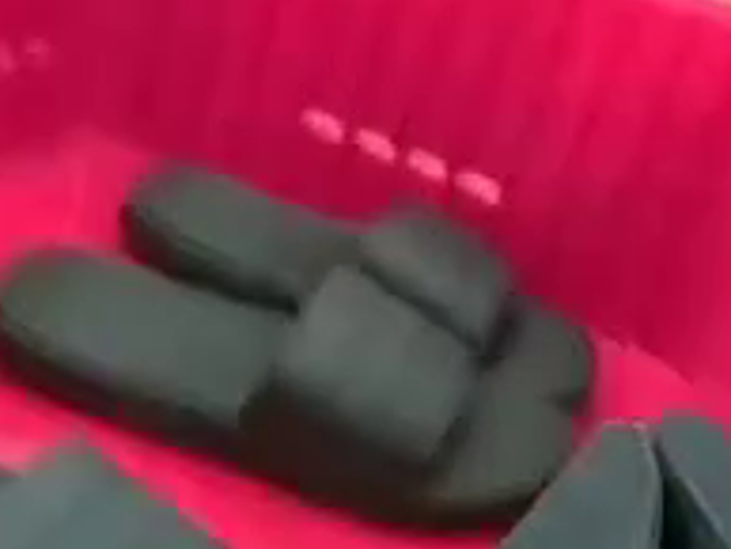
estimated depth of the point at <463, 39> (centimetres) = 67.1
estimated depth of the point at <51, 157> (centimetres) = 72.9
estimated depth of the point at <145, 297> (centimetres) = 57.3
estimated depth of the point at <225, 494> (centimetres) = 50.8
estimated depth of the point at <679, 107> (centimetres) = 63.1
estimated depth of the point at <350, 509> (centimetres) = 50.6
